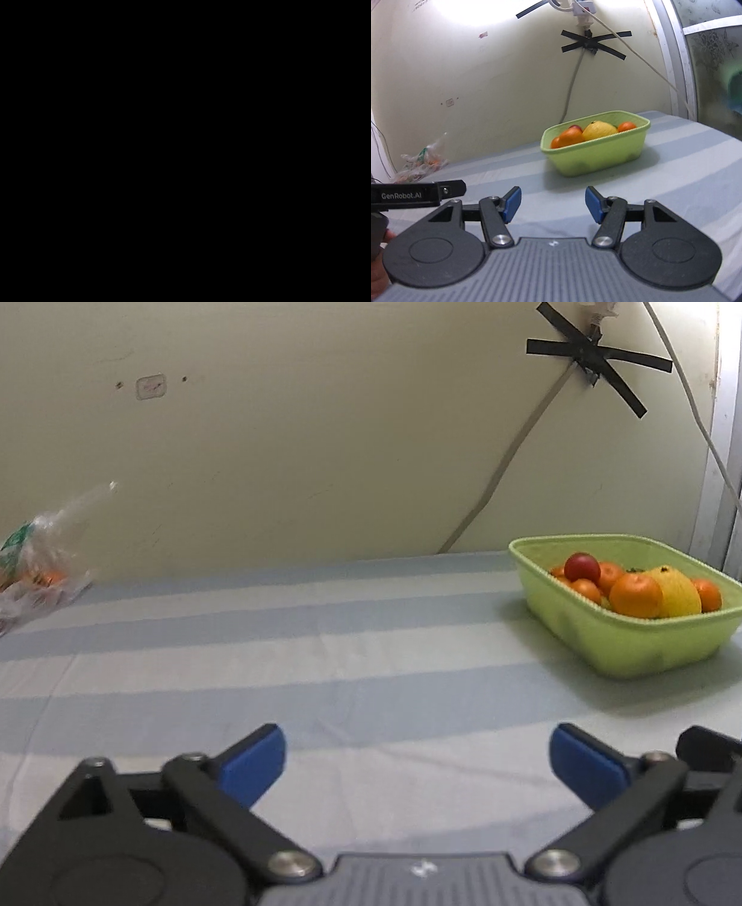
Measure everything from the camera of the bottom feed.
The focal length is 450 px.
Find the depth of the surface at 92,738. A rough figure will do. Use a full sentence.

The depth of the surface at 92,738 is 23 cm.

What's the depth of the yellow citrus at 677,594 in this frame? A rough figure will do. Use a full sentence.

Looking through the camera, the yellow citrus at 677,594 is about 26 cm away.

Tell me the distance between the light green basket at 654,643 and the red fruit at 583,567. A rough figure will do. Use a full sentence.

The segment joining the light green basket at 654,643 and the red fruit at 583,567 has a length of 11 cm.

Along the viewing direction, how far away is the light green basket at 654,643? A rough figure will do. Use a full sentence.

The distance from the camera to the light green basket at 654,643 is 24 cm.

